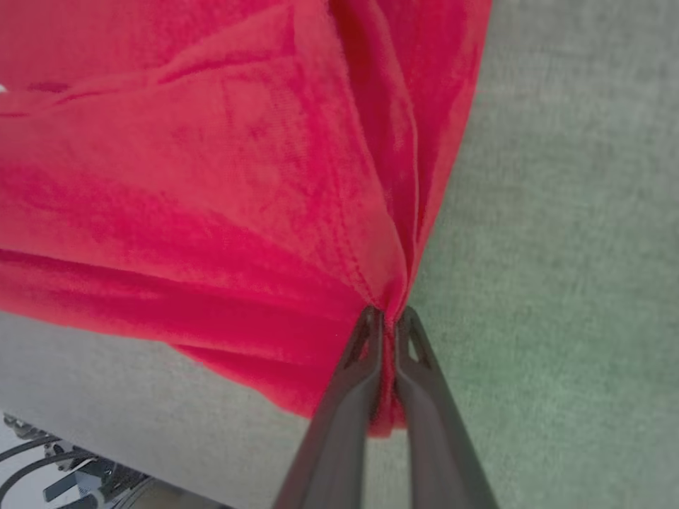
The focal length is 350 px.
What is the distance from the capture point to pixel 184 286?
125 mm

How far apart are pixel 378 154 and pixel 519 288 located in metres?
0.052

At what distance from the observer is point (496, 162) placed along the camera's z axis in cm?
8.3

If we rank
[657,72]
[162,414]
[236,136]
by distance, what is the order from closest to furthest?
[657,72]
[236,136]
[162,414]

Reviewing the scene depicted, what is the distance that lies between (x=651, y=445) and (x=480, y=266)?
0.071 metres

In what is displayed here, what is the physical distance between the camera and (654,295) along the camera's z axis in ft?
0.257

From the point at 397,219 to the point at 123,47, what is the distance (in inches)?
3.70

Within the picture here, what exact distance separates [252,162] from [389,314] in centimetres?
5.7

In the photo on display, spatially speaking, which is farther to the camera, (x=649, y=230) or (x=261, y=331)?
(x=261, y=331)

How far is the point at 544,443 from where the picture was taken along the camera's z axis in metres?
0.097

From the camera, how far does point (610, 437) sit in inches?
3.54

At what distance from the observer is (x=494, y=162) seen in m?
0.083

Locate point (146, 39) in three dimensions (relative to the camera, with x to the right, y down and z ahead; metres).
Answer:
(-0.054, -0.060, 0.103)

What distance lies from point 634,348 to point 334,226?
0.086 metres

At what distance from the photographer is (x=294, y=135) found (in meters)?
0.094

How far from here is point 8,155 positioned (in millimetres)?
136

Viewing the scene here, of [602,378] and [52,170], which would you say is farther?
[52,170]

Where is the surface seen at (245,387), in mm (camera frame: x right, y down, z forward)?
(-33, 47, 129)

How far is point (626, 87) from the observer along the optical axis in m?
0.071

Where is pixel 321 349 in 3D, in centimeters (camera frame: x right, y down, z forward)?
(-0.5, 2.9, 10.9)

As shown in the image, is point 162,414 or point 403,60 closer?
point 403,60

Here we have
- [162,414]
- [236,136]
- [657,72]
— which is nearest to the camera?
[657,72]

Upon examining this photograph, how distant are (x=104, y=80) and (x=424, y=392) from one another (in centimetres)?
12.5
